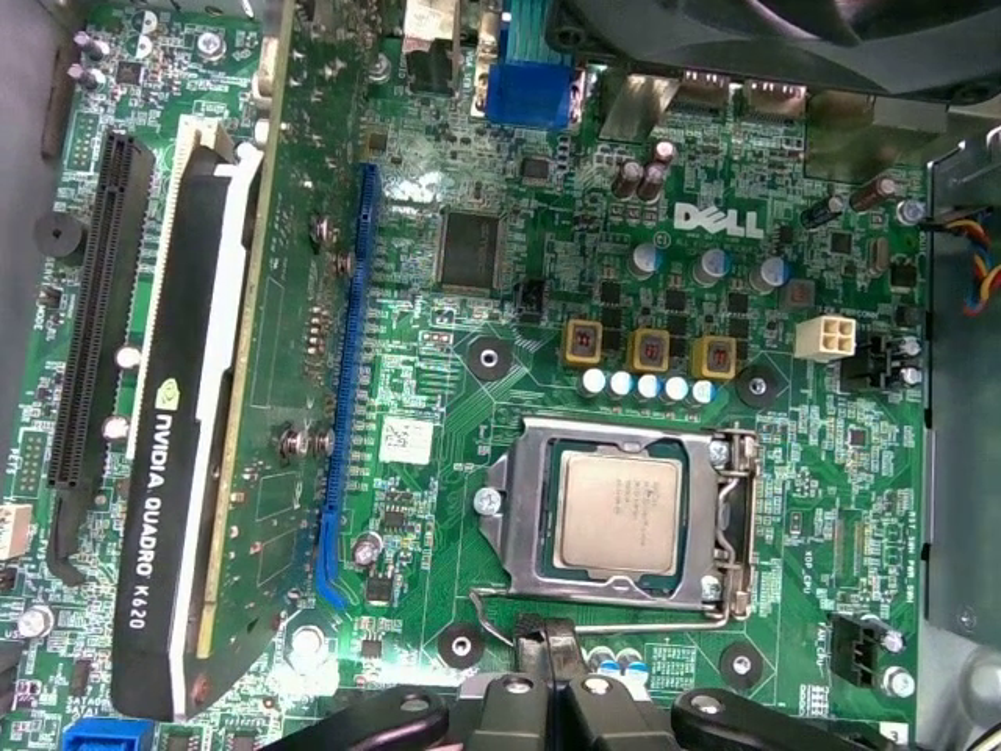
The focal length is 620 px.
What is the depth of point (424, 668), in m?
0.159
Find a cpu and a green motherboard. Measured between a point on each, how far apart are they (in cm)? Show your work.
Cpu: pixel (621, 513), depth ≈ 16.1 cm
Green motherboard: pixel (471, 360), depth ≈ 16.7 cm
Offset across the image ≈ 5.6 cm
Depth offset = 16.7 - 16.1 = 0.6 cm
Total distance = √(offset across the image² + depth offset²) = √(5.6² + 0.6²) = 5.6 cm
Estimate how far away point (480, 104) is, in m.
0.174
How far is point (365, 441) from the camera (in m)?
0.164
